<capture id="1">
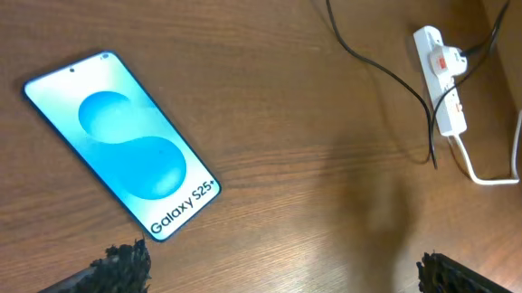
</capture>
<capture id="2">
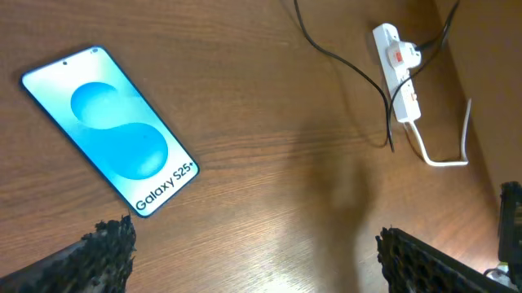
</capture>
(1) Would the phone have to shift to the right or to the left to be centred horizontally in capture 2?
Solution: Right.
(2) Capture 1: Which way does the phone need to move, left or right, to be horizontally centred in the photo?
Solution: Right.
